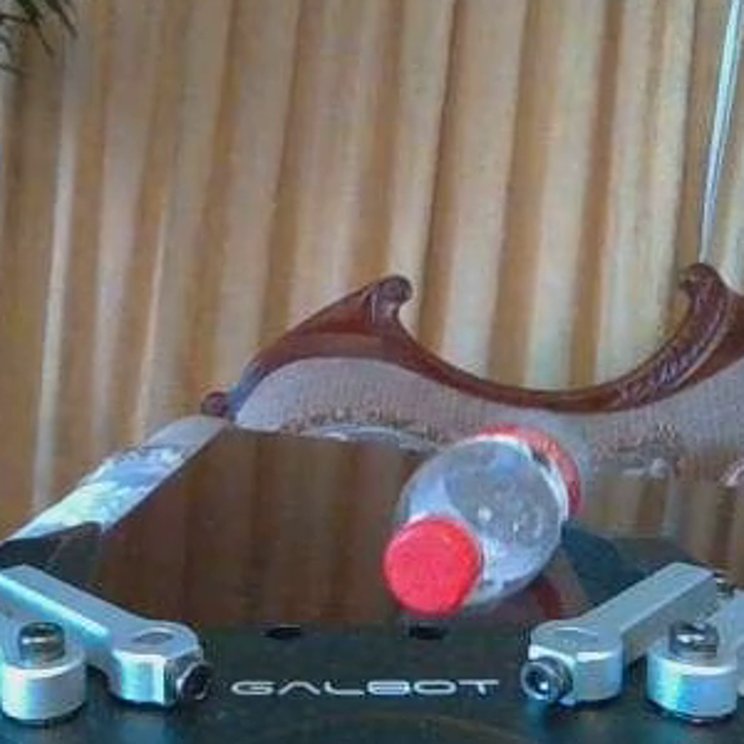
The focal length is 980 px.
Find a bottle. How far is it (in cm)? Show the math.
Location: (524, 477)
Endpoints: (408, 484), (548, 558)
Apparent size = √((548 - 408)² + (558 - 484)²) = 158 px
Actual size ≈ 6.8 cm
Depth = focal length · actual size / apparent size = 980 · 6.8 / 158 = 42.2 cm
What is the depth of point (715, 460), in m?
1.680
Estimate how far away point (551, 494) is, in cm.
41.7
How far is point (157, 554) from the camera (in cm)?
42.6
